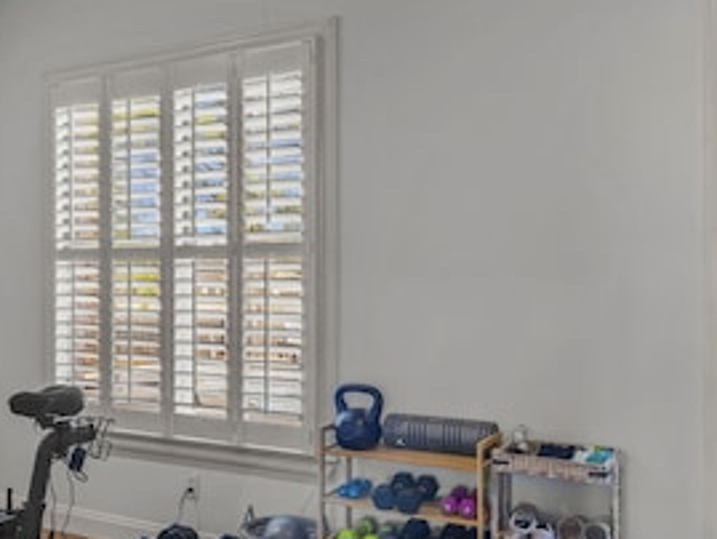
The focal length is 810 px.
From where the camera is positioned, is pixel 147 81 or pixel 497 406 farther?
pixel 147 81

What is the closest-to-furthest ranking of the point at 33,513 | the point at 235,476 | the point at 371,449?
the point at 33,513 < the point at 371,449 < the point at 235,476

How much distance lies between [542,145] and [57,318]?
9.06ft

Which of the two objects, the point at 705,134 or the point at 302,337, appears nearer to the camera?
the point at 705,134

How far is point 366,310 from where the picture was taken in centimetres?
355

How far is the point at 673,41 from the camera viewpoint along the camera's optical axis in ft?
9.83

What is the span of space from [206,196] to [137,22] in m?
1.04

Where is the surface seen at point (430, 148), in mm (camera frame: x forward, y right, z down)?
(3434, 296, -507)

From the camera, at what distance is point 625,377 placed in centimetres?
304

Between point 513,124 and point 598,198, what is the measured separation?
458 mm

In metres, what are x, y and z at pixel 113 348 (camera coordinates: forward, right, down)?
(4.21, -1.30, 0.42)

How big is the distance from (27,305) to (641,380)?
10.7 feet

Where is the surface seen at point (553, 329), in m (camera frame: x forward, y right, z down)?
(3.16, 0.75, 0.24)

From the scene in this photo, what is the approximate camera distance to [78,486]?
4.30 meters

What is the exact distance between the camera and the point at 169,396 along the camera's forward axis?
403 centimetres

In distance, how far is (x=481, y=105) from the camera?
131 inches

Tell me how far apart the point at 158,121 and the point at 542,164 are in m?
1.97

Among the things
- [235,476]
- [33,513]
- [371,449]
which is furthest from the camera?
[235,476]

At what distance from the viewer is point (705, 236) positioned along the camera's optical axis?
9.54 ft

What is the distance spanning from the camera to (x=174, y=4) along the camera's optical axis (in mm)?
4071

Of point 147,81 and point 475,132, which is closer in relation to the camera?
point 475,132

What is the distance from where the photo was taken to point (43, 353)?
4.40m

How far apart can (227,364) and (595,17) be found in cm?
221
